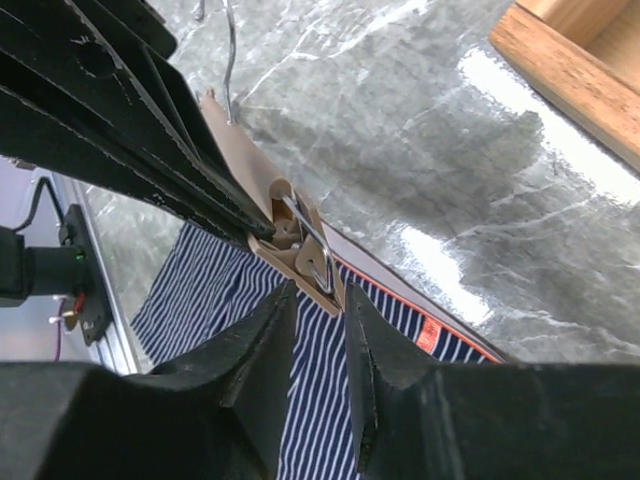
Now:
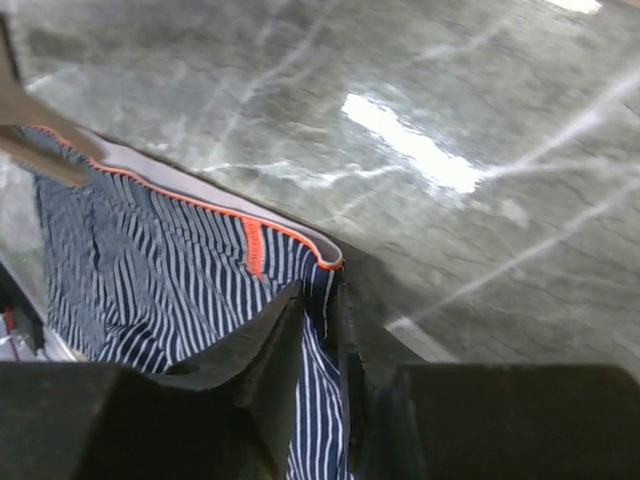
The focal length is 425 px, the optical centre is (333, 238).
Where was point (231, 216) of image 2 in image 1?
[415, 311]
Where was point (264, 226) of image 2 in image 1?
[444, 329]
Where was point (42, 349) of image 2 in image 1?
[97, 342]
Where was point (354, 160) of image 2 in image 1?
[546, 309]
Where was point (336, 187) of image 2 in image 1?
[522, 322]
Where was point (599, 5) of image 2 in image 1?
out of view
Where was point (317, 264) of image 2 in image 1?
hidden
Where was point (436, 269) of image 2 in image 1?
hidden
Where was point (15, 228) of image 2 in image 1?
[136, 232]
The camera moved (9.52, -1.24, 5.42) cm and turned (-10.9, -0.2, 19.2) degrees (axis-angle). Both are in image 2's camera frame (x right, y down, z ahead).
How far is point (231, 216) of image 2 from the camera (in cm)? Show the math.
Same point in image 1: (415, 311)
Lens distortion: small
With the camera's turn undone = (415, 311) rotated by (10.9, 0.2, -19.2) degrees = (422, 200)
Parallax in x = 422 − 231 = 191 px
Pixels from centre = 422 − 333 = 89 px
Depth = (focal length × move right − pixels from centre × move ahead) / parallax = (425 × 9.52 − 89 × 5.42) / 191 = (4046 − 482.38) / 191 = 3563.62 / 191 = 18.7 cm
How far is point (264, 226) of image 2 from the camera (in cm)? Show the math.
Same point in image 1: (444, 329)
Lens distortion: small
With the camera's turn undone = (444, 329) rotated by (10.9, 0.2, -19.2) degrees = (454, 207)
Parallax in x = 454 − 264 = 190 px
Pixels from centre = 454 − 333 = 121 px
Depth = (focal length × move right − pixels from centre × move ahead) / parallax = (425 × 9.52 − 121 × 5.42) / 190 = (4046 − 655.82) / 190 = 3390.18 / 190 = 17.8 cm
